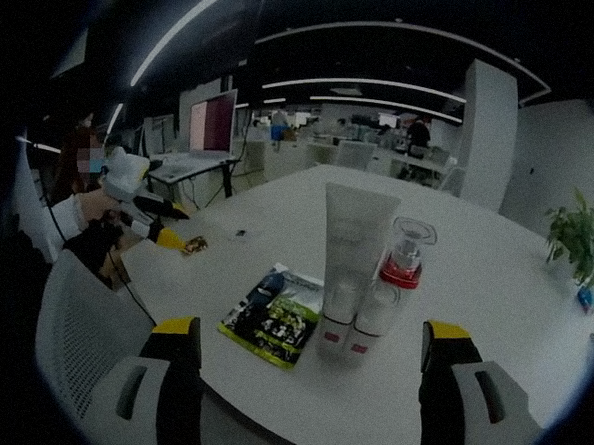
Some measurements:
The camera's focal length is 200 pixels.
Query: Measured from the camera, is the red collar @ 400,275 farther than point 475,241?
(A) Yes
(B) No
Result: (B) No
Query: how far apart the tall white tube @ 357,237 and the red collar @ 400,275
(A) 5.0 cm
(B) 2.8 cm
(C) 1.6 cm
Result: (A) 5.0 cm
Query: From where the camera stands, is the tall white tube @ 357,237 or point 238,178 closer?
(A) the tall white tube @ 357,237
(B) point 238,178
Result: (A) the tall white tube @ 357,237
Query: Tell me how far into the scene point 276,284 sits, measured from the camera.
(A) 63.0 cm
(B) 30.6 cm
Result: (B) 30.6 cm
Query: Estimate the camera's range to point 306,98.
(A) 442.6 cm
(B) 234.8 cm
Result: (A) 442.6 cm
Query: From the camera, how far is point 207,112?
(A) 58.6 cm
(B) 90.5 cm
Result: (A) 58.6 cm
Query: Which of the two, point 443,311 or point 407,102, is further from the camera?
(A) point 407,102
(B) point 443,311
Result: (A) point 407,102
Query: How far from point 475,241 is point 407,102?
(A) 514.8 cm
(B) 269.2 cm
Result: (A) 514.8 cm
